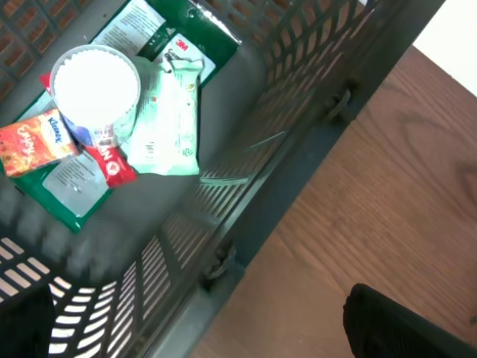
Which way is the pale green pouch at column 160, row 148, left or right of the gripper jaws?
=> left
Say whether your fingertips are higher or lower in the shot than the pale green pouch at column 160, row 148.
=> Lower.
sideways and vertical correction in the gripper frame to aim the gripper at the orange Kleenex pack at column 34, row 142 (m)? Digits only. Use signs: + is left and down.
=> [+0.171, +0.042]
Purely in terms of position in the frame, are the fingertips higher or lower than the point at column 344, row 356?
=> Higher.
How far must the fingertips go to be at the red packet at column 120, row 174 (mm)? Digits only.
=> 297
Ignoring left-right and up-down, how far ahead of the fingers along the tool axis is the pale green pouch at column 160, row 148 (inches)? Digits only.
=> 11.4
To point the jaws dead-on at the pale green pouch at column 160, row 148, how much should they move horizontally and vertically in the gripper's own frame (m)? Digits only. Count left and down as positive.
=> [+0.041, +0.059]
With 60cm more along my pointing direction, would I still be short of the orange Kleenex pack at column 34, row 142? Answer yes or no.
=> No.
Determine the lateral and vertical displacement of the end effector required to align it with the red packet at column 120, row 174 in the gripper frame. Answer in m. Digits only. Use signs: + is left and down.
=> [+0.086, +0.084]
